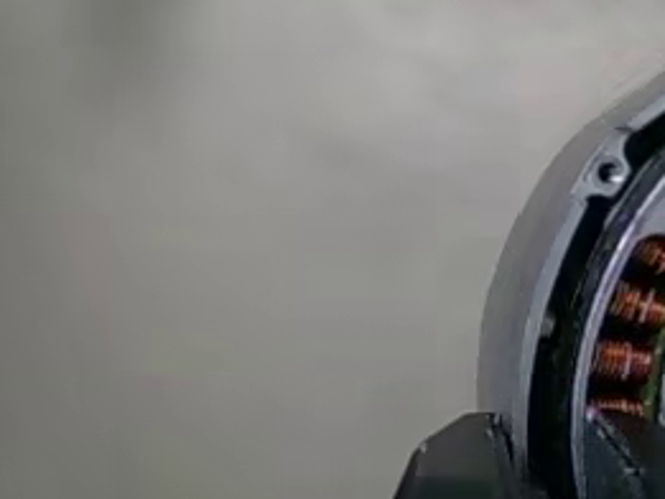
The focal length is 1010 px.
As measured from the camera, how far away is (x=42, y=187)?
0.148 meters

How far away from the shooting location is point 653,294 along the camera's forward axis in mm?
102

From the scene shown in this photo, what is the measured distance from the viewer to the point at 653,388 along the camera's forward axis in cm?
10.2

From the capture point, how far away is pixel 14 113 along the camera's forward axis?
0.492 feet

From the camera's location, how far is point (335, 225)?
14.4cm

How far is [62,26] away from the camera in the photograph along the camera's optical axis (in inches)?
6.00

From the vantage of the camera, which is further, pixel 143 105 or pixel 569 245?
pixel 143 105

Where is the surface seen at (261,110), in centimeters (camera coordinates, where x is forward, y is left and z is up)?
(14.8, 1.0, 2.0)

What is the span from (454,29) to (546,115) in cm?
1.9

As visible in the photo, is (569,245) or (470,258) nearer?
(569,245)

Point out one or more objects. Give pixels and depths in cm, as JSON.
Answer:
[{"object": "motor housing", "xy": [574, 299], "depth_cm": 10.3}]

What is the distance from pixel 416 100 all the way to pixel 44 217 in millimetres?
55

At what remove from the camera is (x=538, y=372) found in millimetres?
109

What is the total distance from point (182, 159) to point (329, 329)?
0.107 feet

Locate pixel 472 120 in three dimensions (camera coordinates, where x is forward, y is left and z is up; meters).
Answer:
(0.146, -0.021, 0.018)

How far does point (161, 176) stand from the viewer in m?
0.147
